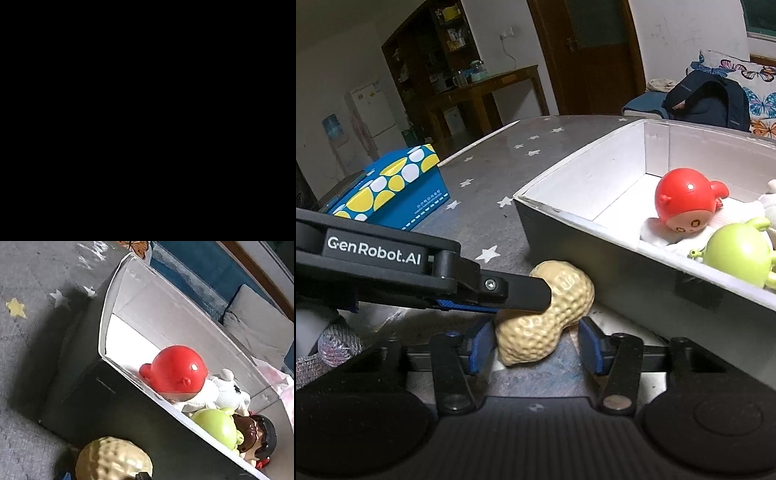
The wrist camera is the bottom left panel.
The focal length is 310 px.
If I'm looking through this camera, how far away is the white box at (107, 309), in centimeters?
19.5
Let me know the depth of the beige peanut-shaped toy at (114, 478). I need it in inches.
6.0
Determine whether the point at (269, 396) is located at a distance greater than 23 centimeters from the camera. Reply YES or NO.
YES
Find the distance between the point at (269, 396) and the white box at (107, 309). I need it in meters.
0.301
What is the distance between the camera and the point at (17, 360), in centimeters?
21.2
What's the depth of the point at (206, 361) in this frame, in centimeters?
38.3
